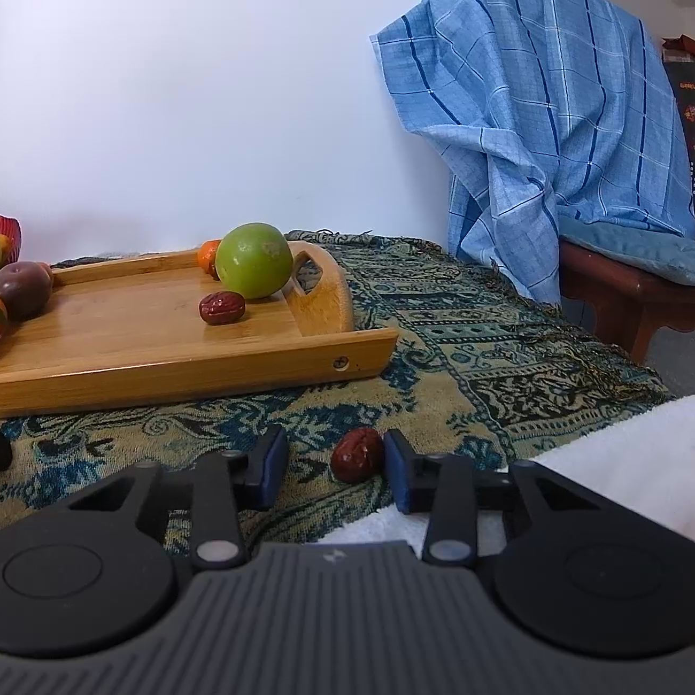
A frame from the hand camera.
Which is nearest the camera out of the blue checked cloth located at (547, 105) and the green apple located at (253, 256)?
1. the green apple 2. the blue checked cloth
1. the green apple
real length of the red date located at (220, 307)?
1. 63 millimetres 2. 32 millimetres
2. 32 millimetres
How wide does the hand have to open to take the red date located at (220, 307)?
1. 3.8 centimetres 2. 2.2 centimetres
2. 2.2 centimetres
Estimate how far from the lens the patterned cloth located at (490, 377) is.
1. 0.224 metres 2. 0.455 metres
1. 0.224 metres
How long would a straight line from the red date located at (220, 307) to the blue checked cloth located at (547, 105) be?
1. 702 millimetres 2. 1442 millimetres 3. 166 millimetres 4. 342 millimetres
1. 702 millimetres
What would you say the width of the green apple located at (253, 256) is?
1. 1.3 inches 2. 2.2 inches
2. 2.2 inches
